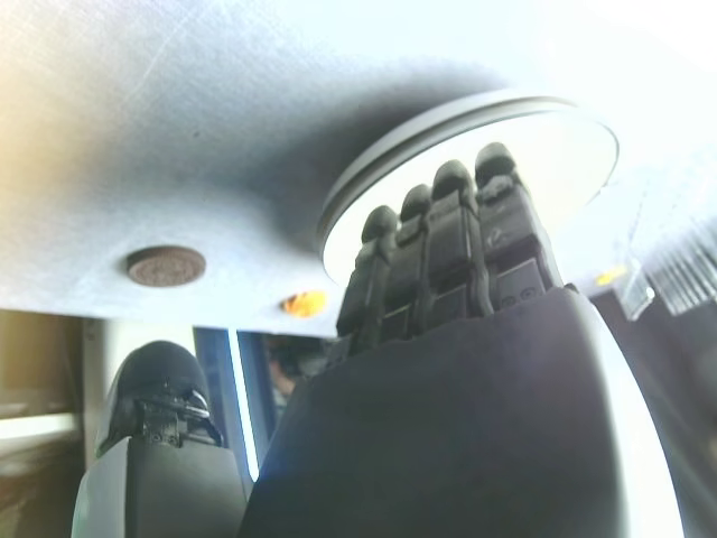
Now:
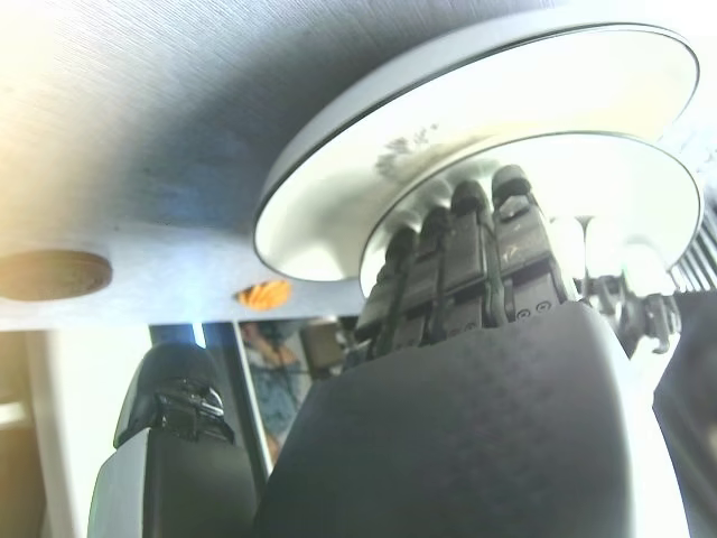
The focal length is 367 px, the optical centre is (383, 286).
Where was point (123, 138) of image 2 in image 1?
[244, 164]
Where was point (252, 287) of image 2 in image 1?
[295, 296]
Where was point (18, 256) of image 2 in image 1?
[150, 247]
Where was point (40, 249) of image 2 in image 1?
[166, 243]
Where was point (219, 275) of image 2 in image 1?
[273, 280]
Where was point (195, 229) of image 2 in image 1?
[268, 235]
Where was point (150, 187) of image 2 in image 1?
[249, 200]
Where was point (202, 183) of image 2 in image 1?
[282, 198]
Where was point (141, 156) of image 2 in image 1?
[251, 177]
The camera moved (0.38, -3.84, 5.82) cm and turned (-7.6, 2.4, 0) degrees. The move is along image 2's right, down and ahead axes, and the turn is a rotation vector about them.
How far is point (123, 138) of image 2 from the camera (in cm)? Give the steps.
Match in image 1: (244, 164)
Lens distortion: small
Without the rotation = (244, 164) rotated by (7.6, -2.4, 0) degrees = (218, 104)
Shift in x = 218 - 123 = 95 px
Pixels from centre = 218 - 383 = -165 px
Depth = (focal length * move right - pixels from centre * move ahead) / shift = (367 * 0.38 - (-165) * 5.82) / 95 = (139.46 - (-960.3)) / 95 = 1099.76 / 95 = 11.6 cm
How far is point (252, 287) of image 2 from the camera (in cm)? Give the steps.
Match in image 1: (295, 296)
Lens distortion: small
Without the rotation = (295, 296) rotated by (7.6, -2.4, 0) degrees = (278, 247)
Shift in y = 247 - 287 = -40 px
Pixels from centre = 247 - 286 = -39 px
Depth = (focal length * move down - pixels from centre * move ahead) / shift = (367 * (-3.84) - (-39) * 5.82) / (-40) = (-1409.28 - (-226.98)) / (-40) = -1182.3 / (-40) = 29.6 cm
